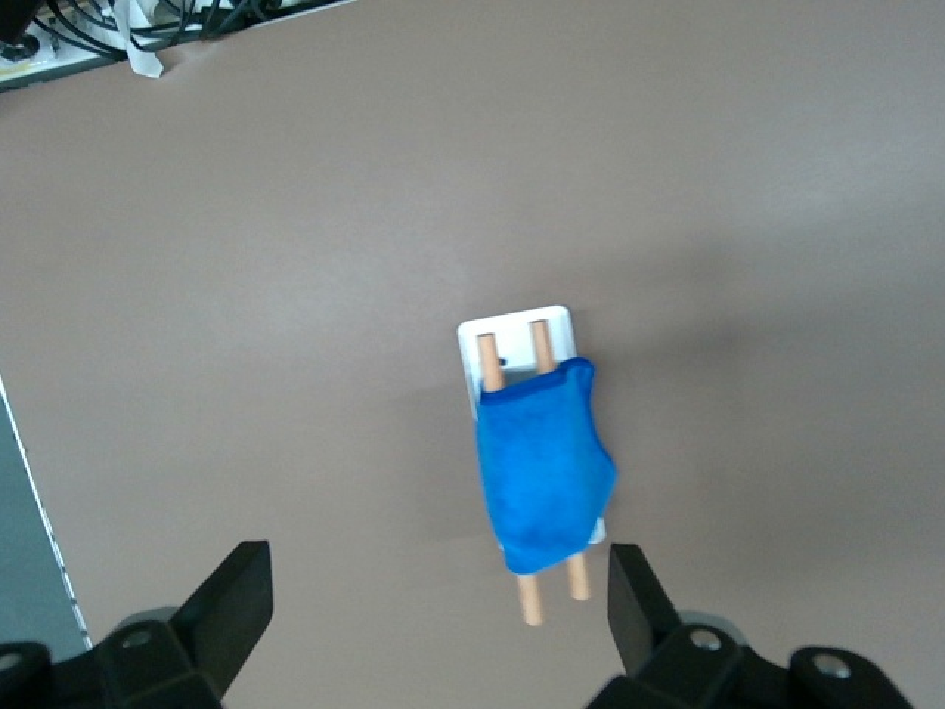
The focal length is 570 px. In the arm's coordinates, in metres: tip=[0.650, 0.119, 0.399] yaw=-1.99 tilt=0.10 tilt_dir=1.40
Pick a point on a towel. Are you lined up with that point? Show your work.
Towel: at (550, 476)
Spot straight below the gripper: (497, 404)
Error right in the picture ≈ 0.039 m
Error up in the picture ≈ -0.061 m
Picture right, in the arm's axes = (cos(yaw), sin(yaw)) = (cos(-1.99), sin(-1.99)) = (-0.407, -0.913)
Picture up, in the arm's axes = (-sin(yaw), cos(yaw)) = (0.913, -0.407)
Move = error right · picture right + error up · picture up = 0.039 · (-0.407, -0.913) + (-0.061) · (0.913, -0.407) = (-0.072, -0.011) m
New position = tip + move = (0.650, 0.119) + (-0.072, -0.011) = (0.578, 0.108) m
Length of the move = √((-0.072)² + (-0.011)²) = 0.073 m
Lined up (within 0.02 m)? 0.073 ≥ 0.02, so no
